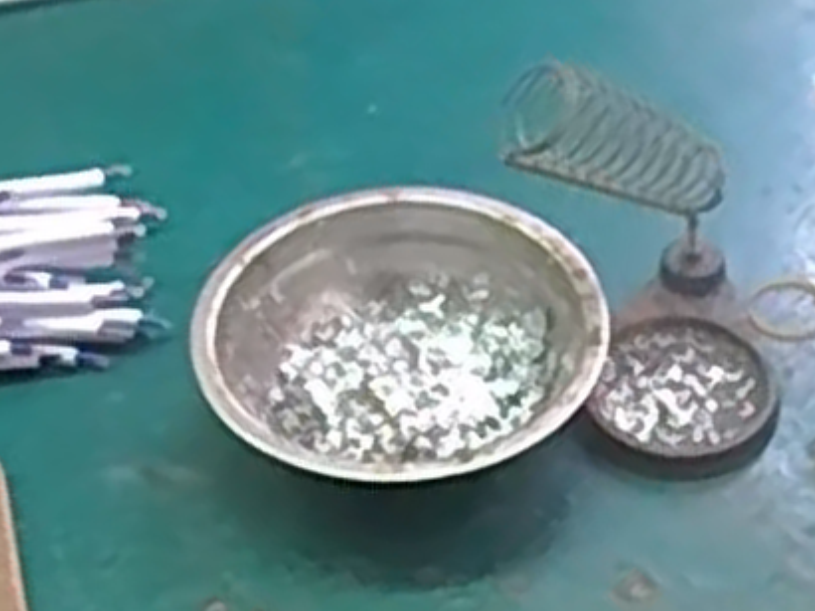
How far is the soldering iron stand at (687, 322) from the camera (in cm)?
47.7
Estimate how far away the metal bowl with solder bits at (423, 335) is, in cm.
49.6
